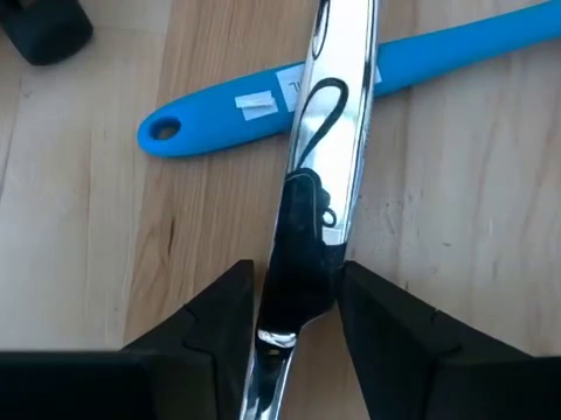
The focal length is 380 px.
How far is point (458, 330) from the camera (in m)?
0.064
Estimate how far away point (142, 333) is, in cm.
10.7
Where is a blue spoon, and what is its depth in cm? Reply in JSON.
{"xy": [234, 112], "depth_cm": 9.8}
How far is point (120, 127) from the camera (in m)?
0.111
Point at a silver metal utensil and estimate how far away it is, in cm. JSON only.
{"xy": [336, 97], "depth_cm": 9.4}
